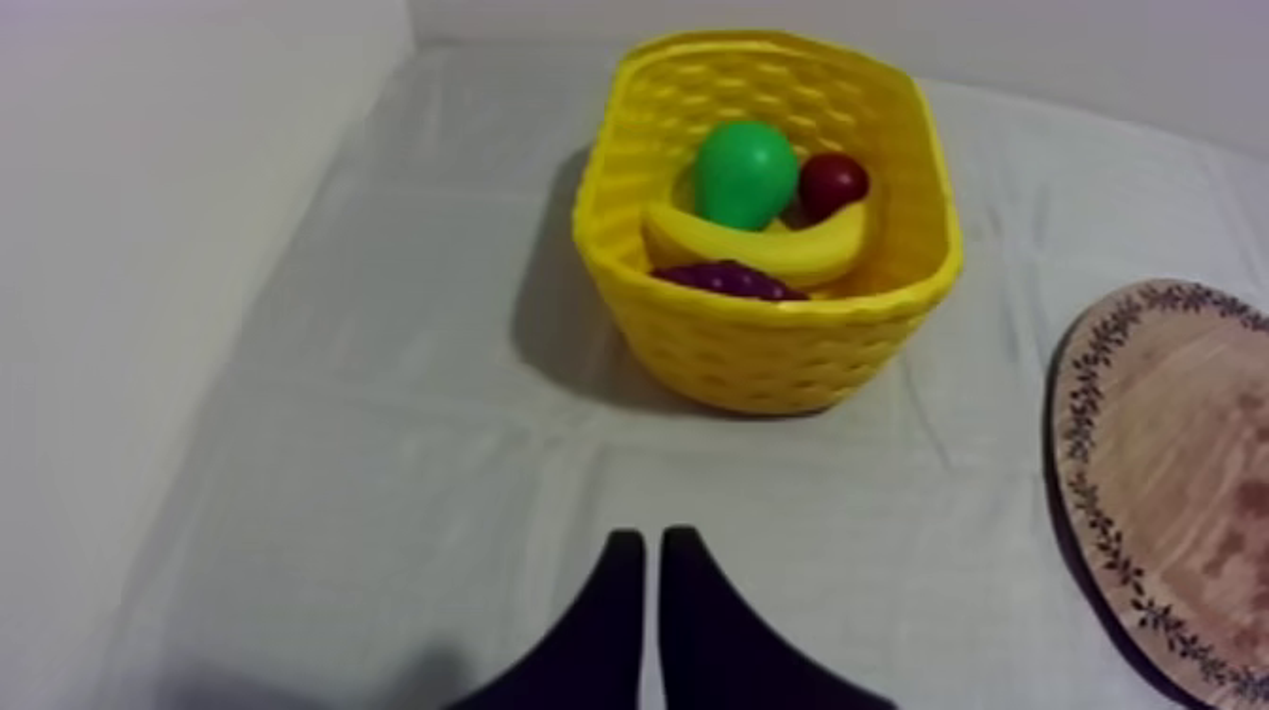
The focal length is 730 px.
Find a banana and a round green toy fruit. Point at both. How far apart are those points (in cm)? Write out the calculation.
Banana: pixel (809, 255), depth ≈ 42.0 cm
Round green toy fruit: pixel (746, 159), depth ≈ 44.2 cm
Offset across the image ≈ 7.2 cm
Depth offset = 44.2 − 42.0 = 2.2 cm
Distance = √(offset across the image² + depth offset²) = √(7.2² + 2.2²) = 7.5 cm
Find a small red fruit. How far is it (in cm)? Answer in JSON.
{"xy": [835, 176], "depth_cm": 45.1}
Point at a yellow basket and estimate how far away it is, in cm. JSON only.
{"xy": [763, 357], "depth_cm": 33.9}
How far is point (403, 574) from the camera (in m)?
0.353
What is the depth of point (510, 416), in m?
0.405
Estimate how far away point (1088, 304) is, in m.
0.428
